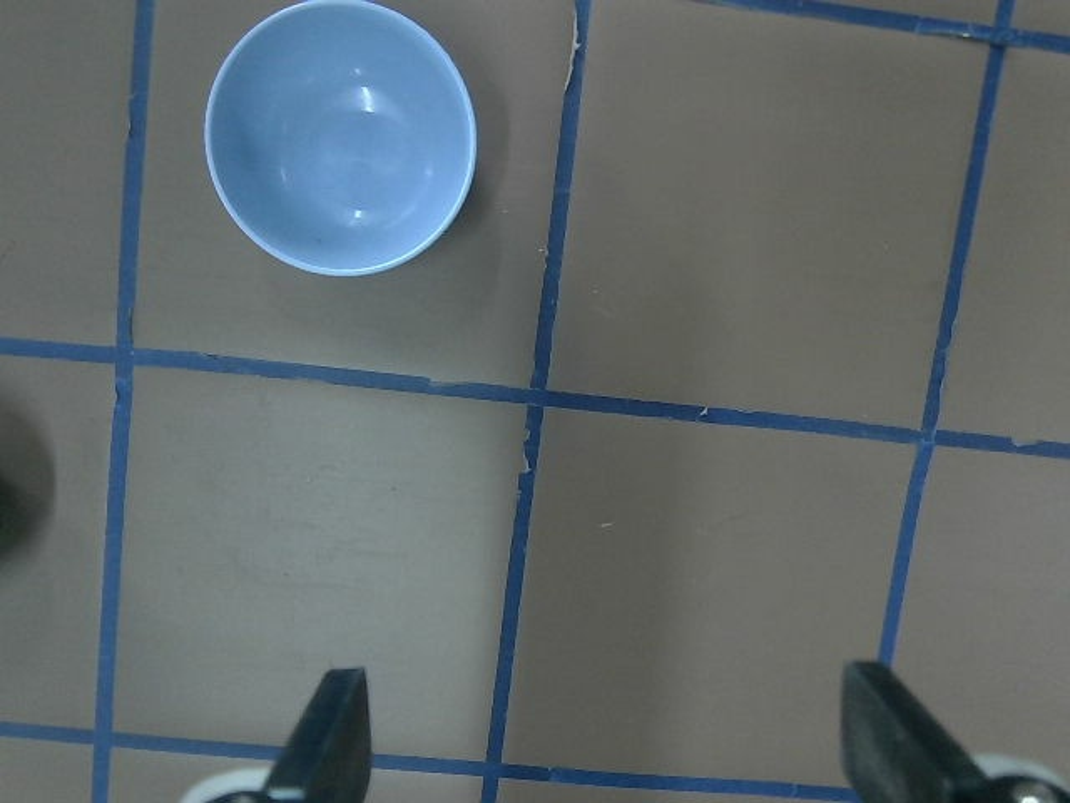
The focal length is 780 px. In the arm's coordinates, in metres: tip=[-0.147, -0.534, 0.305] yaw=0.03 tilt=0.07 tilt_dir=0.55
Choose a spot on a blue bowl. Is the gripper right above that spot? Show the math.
Blue bowl: pixel (340, 121)
Spot straight below the gripper: (531, 460)
Error right in the picture ≈ -0.103 m
Error up in the picture ≈ 0.196 m
Picture right, in the arm's axes = (cos(yaw), sin(yaw)) = (cos(0.03), sin(0.03)) = (1.000, 0.030)
Picture up, in the arm's axes = (-sin(yaw), cos(yaw)) = (-0.030, 1.000)
Move = error right · picture right + error up · picture up = -0.103 · (1.000, 0.030) + 0.196 · (-0.030, 1.000) = (-0.109, 0.193) m
Goal = tip + move = (-0.147, -0.534) + (-0.109, 0.193) = (-0.256, -0.341) m
Distance to move = √((-0.109)² + 0.193²) = 0.222 m
Lined up (within 0.02 m)? 0.222 ≥ 0.02, so no
